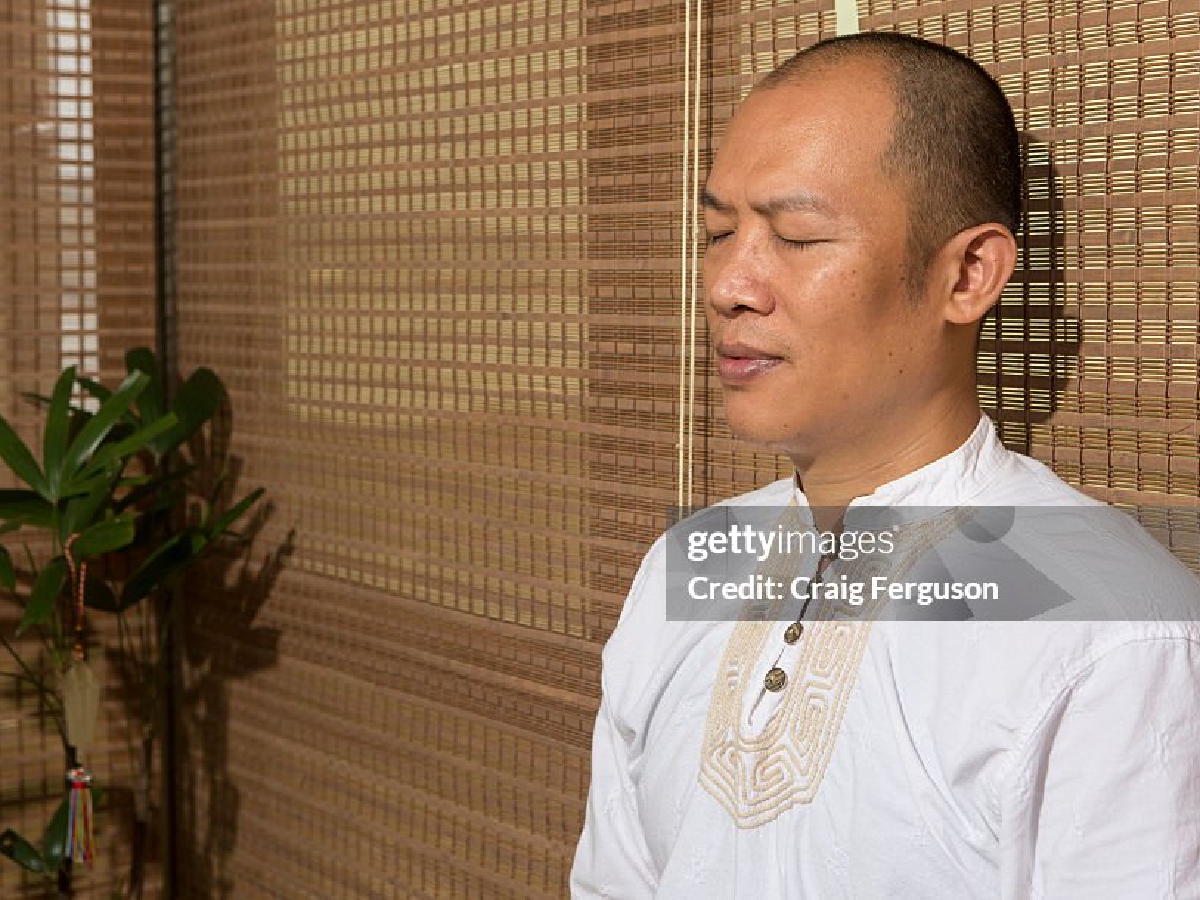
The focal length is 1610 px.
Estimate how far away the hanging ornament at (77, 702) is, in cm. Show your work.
Edges: (83, 660), (83, 756)
Physical span: about 14.5 cm
Apparent span = 756 - 660 = 96 px
Distance from the camera = focal length * physical span / apparent span = 1610 * 14.5 / 96 = 243.2 cm
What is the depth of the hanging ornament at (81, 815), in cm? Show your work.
Edges: (80, 766), (79, 864)
Physical span: about 14.9 cm
Apparent span = sqrt((80 - 79)^2 + (864 - 766)^2) = 98 px
Distance from the camera = focal length * physical span / apparent span = 1610 * 14.9 / 98 = 244.8 cm
